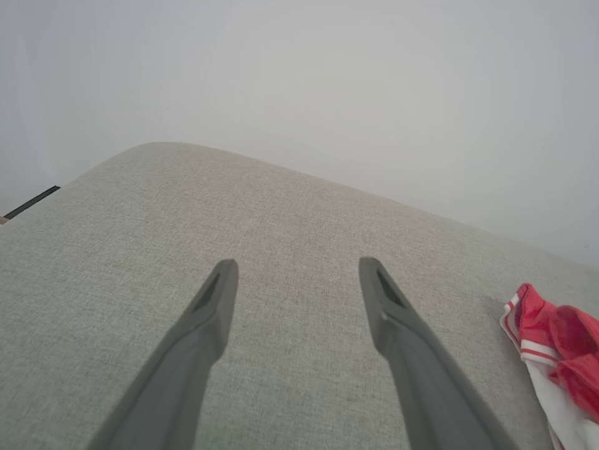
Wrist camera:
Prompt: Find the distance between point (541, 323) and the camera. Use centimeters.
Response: 23.8

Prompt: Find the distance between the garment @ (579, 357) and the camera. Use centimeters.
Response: 20.3

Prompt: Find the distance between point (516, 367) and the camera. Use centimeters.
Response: 23.3

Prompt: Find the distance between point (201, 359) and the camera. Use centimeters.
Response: 7.5

